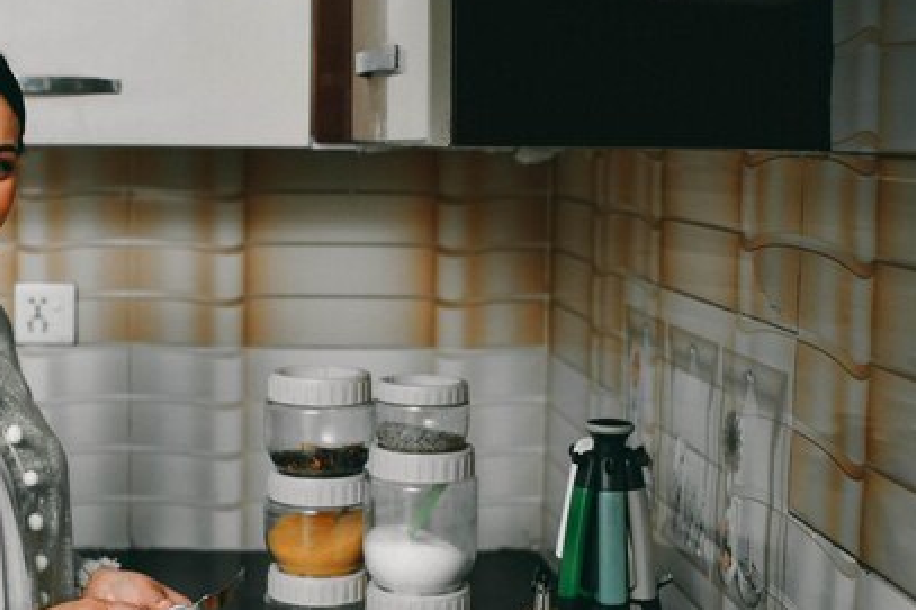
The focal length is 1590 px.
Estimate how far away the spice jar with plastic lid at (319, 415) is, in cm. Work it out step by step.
Edge pixels: (321, 366), (320, 478)
Actual size ≈ 13.3 cm
Size in pixels = √((321 - 320)² + (478 - 366)²) = 112 px
Depth = focal length × actual size / size in pixels = 1590 × 13.3 / 112 = 188.8 cm
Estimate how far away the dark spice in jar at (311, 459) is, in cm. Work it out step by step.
Edge pixels: (271, 463), (366, 460)
Actual size ≈ 11.3 cm
Size in pixels = √((366 - 271)² + (463 - 460)²) = 95 px
Depth = focal length × actual size / size in pixels = 1590 × 11.3 / 95 = 189.1 cm
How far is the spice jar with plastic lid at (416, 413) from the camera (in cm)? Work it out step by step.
Edge pixels: (374, 413), (470, 413)
Actual size ≈ 11.0 cm
Size in pixels = 470 - 374 = 96 px
Depth = focal length × actual size / size in pixels = 1590 × 11.0 / 96 = 182.2 cm
